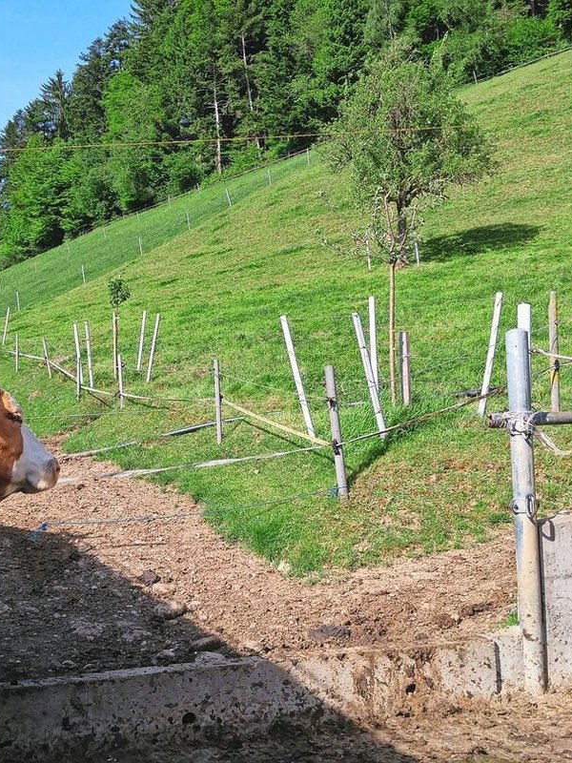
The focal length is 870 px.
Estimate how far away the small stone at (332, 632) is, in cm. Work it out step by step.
Edges: (309, 634), (351, 630)
True size ≈ 28.4 cm
Apparent size = √((351 - 309)² + (634 - 630)²) = 42 px
Depth = focal length × true size / apparent size = 870 × 28.4 / 42 = 588.3 cm
